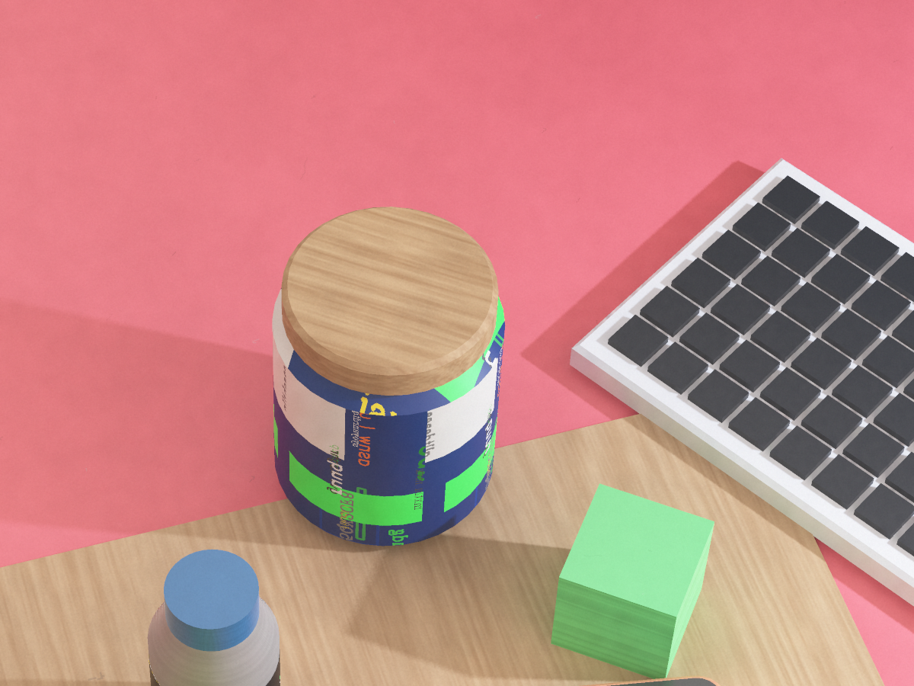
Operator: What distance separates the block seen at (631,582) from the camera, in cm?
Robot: The block seen at (631,582) sits about 98.8 cm away.
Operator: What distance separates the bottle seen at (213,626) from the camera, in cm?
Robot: The bottle seen at (213,626) sits about 91.2 cm away.
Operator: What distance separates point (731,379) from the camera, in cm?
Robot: Point (731,379) sits about 108.2 cm away.
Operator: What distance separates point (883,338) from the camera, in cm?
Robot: Point (883,338) sits about 109.7 cm away.
